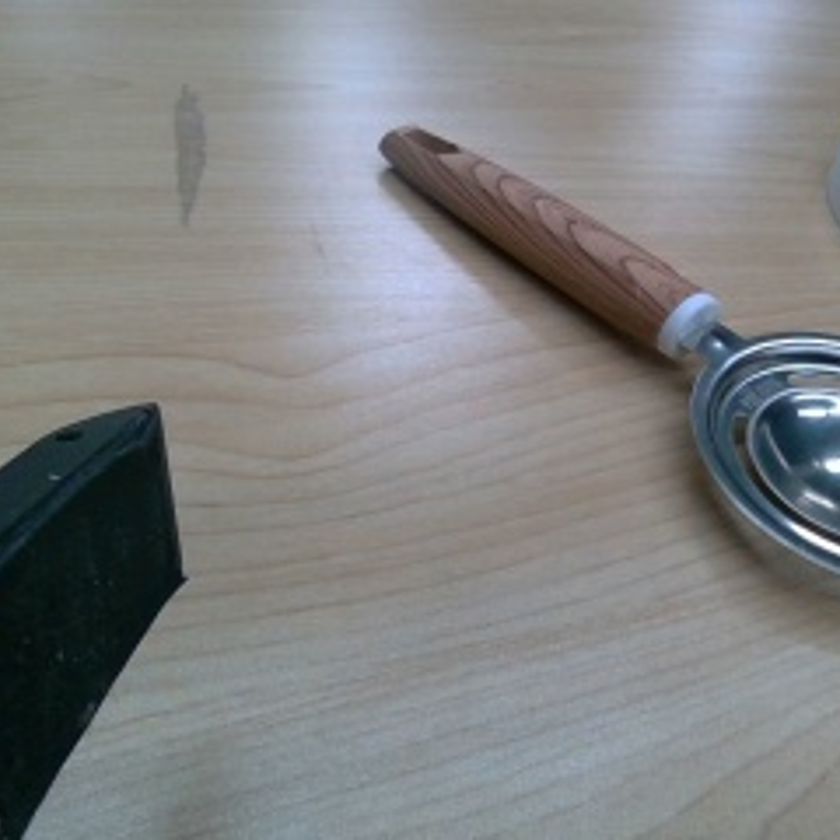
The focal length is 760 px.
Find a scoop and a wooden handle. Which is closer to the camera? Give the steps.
Scoop: pixel (820, 414), depth ≈ 16.4 cm
Wooden handle: pixel (624, 285), depth ≈ 18.6 cm
Compare the depths: 16.4 < 18.6
Closer to the camera: scoop
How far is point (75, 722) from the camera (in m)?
0.069
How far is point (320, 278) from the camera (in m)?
0.199
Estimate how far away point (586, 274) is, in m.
0.192
